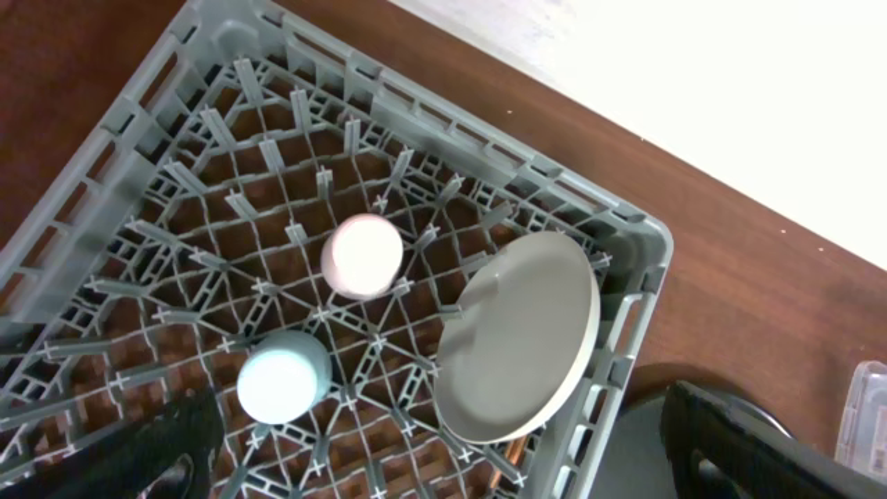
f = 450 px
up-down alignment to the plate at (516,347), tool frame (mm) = 157 down
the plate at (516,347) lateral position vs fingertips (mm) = 58 to the right
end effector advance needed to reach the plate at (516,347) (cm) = 22.1
